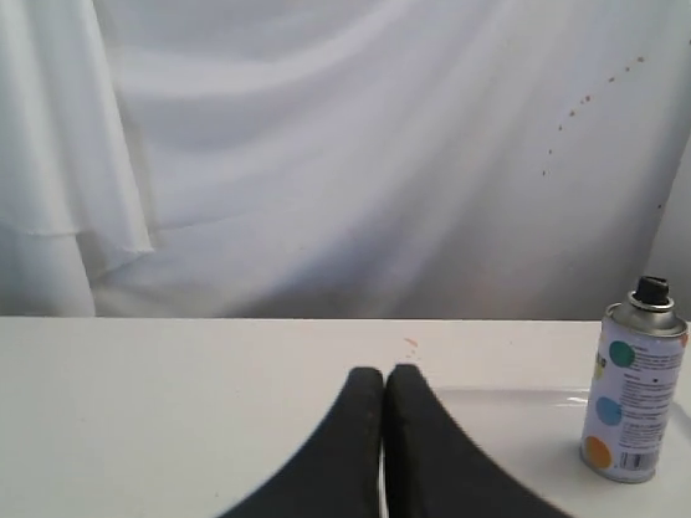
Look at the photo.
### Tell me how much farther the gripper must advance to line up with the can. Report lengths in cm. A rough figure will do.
32

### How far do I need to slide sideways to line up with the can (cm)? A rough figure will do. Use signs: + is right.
20

